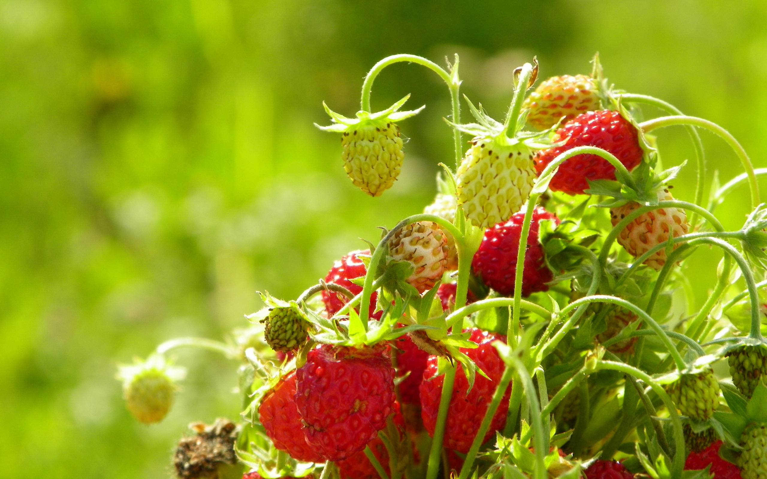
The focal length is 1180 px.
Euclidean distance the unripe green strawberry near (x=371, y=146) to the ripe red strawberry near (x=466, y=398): 3.8 centimeters
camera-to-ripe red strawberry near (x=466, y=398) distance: 16.5 centimeters
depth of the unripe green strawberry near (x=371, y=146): 16.0 centimeters
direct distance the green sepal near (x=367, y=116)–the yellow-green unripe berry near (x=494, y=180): 2.3 centimeters
